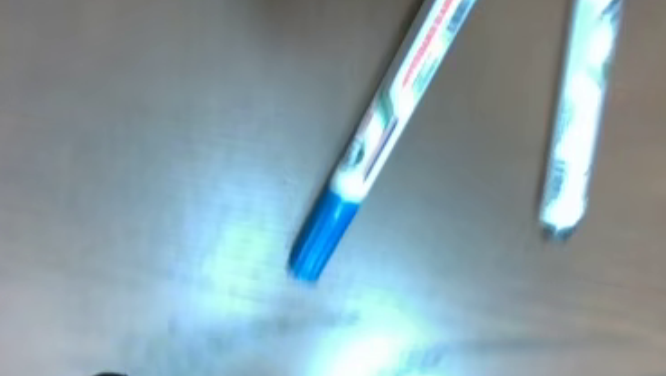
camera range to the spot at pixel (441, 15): 0.204 m
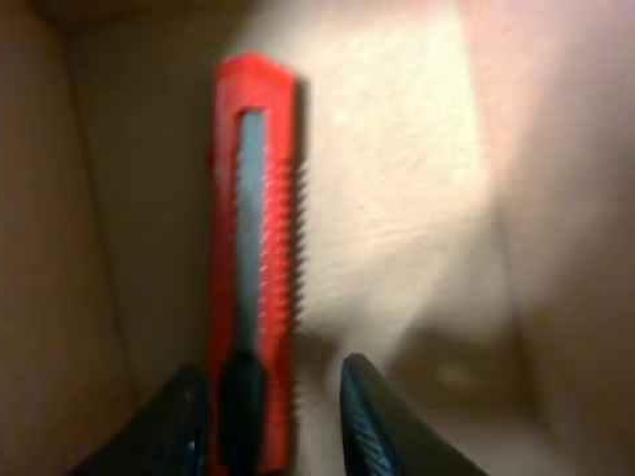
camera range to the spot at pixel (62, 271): 0.112 m
